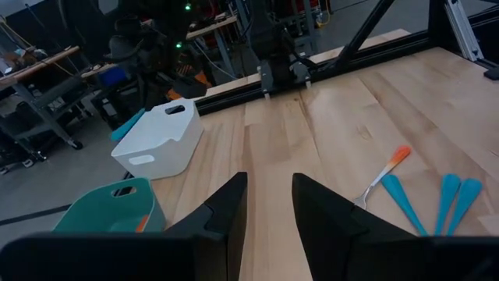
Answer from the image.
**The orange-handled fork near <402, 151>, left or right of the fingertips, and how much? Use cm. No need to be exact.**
21 cm right

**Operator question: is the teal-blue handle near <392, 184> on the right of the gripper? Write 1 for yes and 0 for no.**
1

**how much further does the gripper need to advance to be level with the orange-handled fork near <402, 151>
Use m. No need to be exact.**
~0.25 m

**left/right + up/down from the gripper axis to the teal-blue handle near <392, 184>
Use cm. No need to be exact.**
18 cm right; 11 cm down

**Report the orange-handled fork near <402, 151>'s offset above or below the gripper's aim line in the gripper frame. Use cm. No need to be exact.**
8 cm down

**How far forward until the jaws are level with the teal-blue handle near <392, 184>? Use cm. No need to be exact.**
~20 cm

